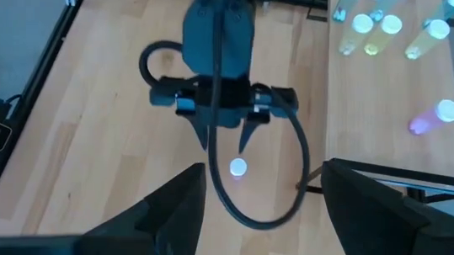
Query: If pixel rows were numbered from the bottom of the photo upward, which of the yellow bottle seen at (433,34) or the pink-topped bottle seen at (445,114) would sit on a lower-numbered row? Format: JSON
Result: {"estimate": "the pink-topped bottle"}
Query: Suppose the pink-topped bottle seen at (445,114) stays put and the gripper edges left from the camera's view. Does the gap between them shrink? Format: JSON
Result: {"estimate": "no"}
